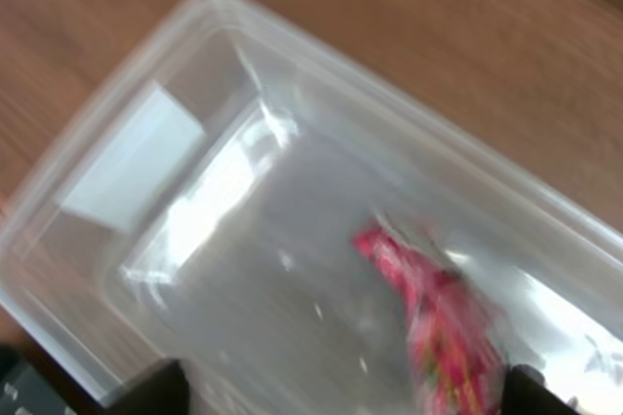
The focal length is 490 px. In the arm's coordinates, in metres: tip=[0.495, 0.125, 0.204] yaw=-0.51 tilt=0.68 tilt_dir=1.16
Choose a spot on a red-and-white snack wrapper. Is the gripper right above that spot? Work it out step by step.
Red-and-white snack wrapper: at (442, 346)
Spot straight below the gripper: (371, 344)
Offset right in the picture ~ 0.037 m
Offset up in the picture ~ 0.001 m
Picture right, in the arm's axes = (cos(yaw), sin(yaw)) = (cos(-0.51), sin(-0.51)) = (0.873, -0.488)
Picture up, in the arm's axes = (-sin(yaw), cos(yaw)) = (0.488, 0.873)
Move = offset right * picture right + offset up * picture up = 0.037 * (0.873, -0.488) + 0.001 * (0.488, 0.873) = (0.033, -0.017) m
New position = tip + move = (0.495, 0.125) + (0.033, -0.017) = (0.528, 0.108) m
Length of the move = sqrt(0.033**2 + (-0.017)**2) = 0.037 m
Lined up (within 0.02 m)? 0.037 >= 0.02, so no
